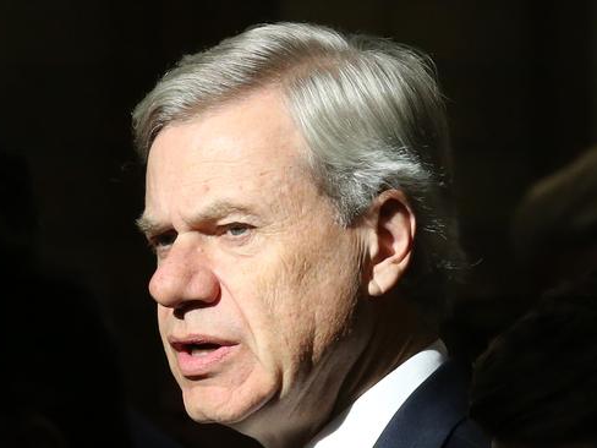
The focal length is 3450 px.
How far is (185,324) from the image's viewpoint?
5.23 meters

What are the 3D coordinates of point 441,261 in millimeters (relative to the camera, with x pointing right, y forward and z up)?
(230, 5549, -60)

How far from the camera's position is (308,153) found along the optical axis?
514 centimetres

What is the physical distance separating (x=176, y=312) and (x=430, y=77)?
0.64 metres

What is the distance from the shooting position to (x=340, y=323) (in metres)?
5.21

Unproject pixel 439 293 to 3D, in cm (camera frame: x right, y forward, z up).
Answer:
(23, 557, -11)

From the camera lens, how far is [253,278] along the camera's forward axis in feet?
16.9

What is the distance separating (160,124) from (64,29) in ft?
8.00

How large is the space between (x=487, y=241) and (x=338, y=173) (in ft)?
8.38

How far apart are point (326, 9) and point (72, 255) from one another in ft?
2.54

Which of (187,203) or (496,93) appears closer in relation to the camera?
(187,203)

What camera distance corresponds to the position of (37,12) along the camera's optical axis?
7825 mm

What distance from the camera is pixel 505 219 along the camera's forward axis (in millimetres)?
7743

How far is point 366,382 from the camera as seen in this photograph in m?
5.37

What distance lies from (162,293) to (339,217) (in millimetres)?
294

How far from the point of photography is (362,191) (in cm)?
520

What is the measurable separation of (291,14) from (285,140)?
226cm

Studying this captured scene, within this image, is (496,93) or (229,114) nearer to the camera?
(229,114)

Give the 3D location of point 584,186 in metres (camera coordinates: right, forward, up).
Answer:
(0.62, 7.48, 0.08)

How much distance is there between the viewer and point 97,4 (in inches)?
307

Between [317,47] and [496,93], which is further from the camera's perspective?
[496,93]
